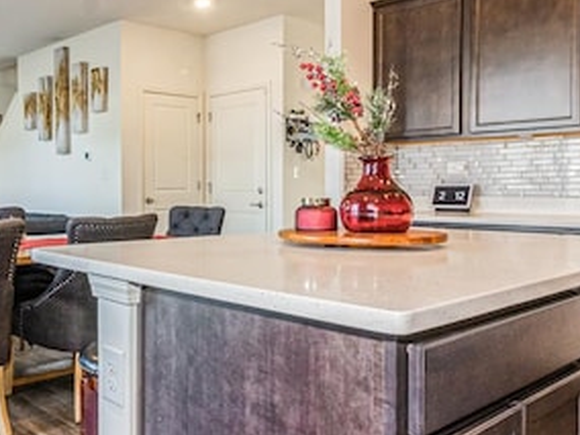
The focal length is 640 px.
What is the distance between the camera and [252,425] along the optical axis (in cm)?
109

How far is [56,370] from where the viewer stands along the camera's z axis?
340cm

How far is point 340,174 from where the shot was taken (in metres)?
4.14

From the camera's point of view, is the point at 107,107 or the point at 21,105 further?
the point at 21,105

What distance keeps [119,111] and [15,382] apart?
342cm

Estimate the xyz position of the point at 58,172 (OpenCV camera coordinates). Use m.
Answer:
(-2.61, -0.51, 6.83)

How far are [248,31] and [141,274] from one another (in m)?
5.50

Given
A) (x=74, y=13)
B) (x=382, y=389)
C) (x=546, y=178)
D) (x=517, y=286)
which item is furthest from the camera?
(x=74, y=13)

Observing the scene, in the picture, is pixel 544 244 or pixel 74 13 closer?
pixel 544 244

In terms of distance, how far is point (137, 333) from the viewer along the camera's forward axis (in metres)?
1.28

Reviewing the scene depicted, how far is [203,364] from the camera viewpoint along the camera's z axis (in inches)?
46.0

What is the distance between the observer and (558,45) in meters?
3.53

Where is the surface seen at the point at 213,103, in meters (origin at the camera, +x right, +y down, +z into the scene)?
(-0.82, -1.20, 6.63)

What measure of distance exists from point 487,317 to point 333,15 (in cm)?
322

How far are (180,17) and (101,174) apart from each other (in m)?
1.74

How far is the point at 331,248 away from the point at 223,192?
4898 mm

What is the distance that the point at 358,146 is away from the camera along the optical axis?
6.18 feet

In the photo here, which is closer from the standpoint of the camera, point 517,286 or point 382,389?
point 382,389

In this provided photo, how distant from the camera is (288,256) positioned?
152 cm

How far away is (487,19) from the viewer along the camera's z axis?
3736 mm

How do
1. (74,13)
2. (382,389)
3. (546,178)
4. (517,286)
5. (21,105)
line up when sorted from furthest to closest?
1. (21,105)
2. (74,13)
3. (546,178)
4. (517,286)
5. (382,389)

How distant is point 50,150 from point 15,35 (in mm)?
1320

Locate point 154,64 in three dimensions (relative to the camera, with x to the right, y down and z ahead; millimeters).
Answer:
(-1369, -1535, 6222)
